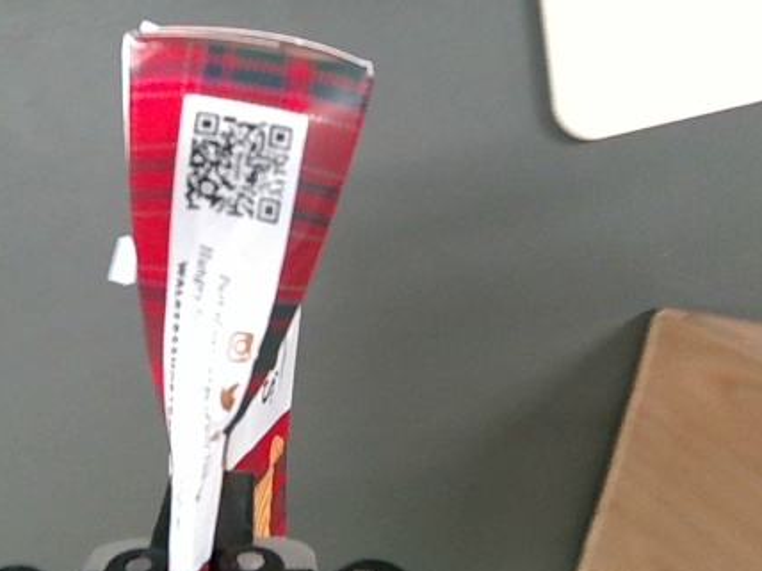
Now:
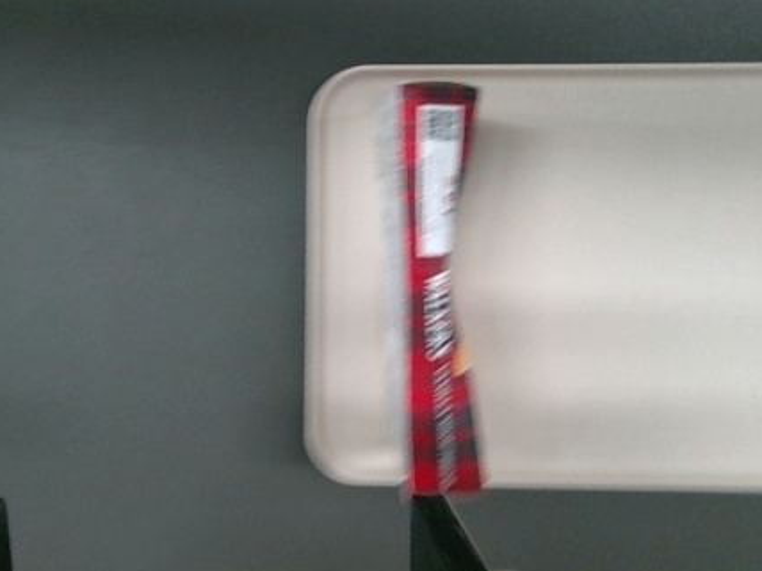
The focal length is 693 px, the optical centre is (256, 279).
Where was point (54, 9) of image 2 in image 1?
out of view
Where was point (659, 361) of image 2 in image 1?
out of view
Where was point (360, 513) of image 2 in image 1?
[601, 165]
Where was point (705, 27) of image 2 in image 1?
out of view
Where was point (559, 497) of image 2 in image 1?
[758, 111]
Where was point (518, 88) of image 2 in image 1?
out of view
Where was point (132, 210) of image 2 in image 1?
out of view
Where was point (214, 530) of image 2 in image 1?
[485, 210]
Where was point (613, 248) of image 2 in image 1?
out of view
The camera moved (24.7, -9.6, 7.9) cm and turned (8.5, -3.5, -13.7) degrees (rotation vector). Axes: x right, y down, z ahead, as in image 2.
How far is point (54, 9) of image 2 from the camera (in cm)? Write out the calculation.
In image 1: out of view, so can't triangulate
Depth ~ 43.7 cm
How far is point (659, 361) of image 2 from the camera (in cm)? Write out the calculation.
In image 1: out of view, so can't triangulate
Depth ~ 43.7 cm
